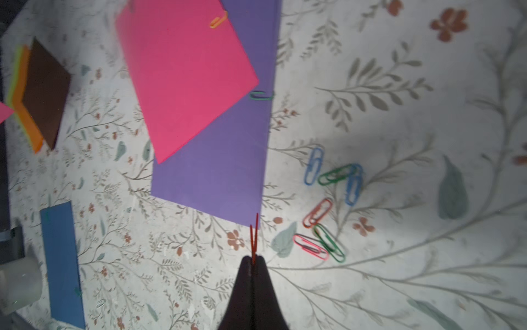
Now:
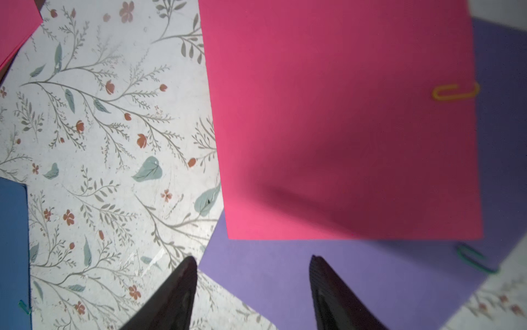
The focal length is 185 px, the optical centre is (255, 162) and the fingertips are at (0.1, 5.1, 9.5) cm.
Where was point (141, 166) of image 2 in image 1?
[117, 150]
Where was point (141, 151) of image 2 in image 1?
[115, 141]
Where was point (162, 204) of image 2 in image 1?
[129, 167]
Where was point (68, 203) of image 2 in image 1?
[90, 198]
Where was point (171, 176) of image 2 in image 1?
[130, 146]
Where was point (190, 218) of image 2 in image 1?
[142, 167]
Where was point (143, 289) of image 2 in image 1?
[131, 232]
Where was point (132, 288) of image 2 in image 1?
[126, 236]
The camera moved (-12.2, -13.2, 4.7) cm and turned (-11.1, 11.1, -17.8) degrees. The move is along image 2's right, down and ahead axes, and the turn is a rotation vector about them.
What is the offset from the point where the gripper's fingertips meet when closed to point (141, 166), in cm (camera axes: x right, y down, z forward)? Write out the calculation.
Same point in image 1: (117, 150)
Lens distortion: small
Corrected for the turn = (117, 150) rotated by (11.1, -11.1, 17.8) degrees = (60, 47)
Shift in y = 47 - 166 = -119 px
Pixels from centre = 47 - 162 = -115 px
Depth = (focal length · move down - pixels from centre · move ahead) / shift = (185 · (-13.2) - (-115) · 4.7) / (-119) = (-2442 - (-540.5)) / (-119) = -1901.5 / (-119) = 16.0 cm
Right of the camera = (x - centre x) · depth / focal length = (141 - 255) · 16.0 / 185 = -9.9 cm
Down from the camera = (y - centre y) · depth / focal length = (166 - 162) · 16.0 / 185 = 0.3 cm
Offset = (right, down, depth) - fingertips = (-9.9, 0.3, 16.0) - (0.1, 5.1, 9.5) = (-10.0, -4.8, 6.5) cm
Between the fingers? no
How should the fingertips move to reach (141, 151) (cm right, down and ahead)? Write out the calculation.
Same point in image 1: (115, 141)
Lens distortion: small
Corrected for the turn = (115, 141) rotated by (11.1, -11.1, 17.8) degrees = (58, 34)
Shift in y = 34 - 151 = -117 px
Pixels from centre = 34 - 162 = -128 px
Depth = (focal length · move down - pixels from centre · move ahead) / shift = (185 · (-13.2) - (-128) · 4.7) / (-117) = (-2442 - (-601.6)) / (-117) = -1840.4 / (-117) = 15.7 cm
Right of the camera = (x - centre x) · depth / focal length = (141 - 255) · 15.7 / 185 = -9.7 cm
Down from the camera = (y - centre y) · depth / focal length = (151 - 162) · 15.7 / 185 = -0.9 cm
Offset = (right, down, depth) - fingertips = (-9.7, -0.9, 15.7) - (0.1, 5.1, 9.5) = (-9.8, -6.0, 6.2) cm
Between the fingers? no
